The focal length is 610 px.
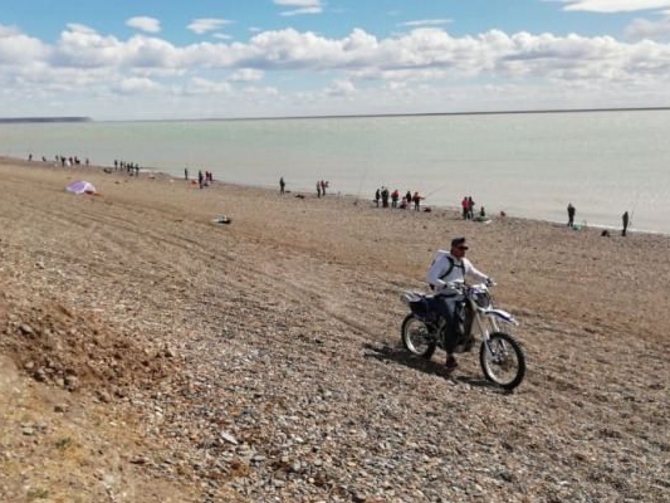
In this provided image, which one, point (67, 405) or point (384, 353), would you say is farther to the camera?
point (384, 353)

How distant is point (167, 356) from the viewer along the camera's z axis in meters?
9.24

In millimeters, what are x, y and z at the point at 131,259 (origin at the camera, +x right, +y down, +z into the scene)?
(-5686, 228, 16684)

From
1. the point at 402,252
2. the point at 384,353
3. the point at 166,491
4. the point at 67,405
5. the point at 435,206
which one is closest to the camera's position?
the point at 166,491

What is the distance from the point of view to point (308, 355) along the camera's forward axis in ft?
33.6

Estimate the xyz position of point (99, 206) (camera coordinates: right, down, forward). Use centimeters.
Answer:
(-1123, -213, 2843)

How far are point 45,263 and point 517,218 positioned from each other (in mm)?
32492

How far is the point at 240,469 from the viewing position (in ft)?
20.8

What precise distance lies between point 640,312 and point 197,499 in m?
14.6

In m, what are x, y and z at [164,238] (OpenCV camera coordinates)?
(-6.01, -0.46, 21.08)

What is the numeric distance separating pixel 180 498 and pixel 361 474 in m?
1.95

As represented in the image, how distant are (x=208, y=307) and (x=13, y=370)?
5442mm

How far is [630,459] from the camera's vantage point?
7772 millimetres

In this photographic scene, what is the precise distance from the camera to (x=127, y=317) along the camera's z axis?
436 inches

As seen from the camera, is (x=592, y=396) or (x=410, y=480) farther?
(x=592, y=396)

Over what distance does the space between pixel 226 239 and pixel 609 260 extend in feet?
50.6

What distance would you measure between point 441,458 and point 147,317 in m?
6.44

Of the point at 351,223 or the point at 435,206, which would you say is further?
the point at 435,206

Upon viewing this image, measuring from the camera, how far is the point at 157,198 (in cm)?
4071

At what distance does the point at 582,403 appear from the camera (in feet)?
31.1

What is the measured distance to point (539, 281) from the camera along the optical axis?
20.5 m

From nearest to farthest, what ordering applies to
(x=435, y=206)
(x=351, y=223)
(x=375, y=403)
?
(x=375, y=403), (x=351, y=223), (x=435, y=206)

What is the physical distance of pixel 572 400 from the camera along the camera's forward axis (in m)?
9.52
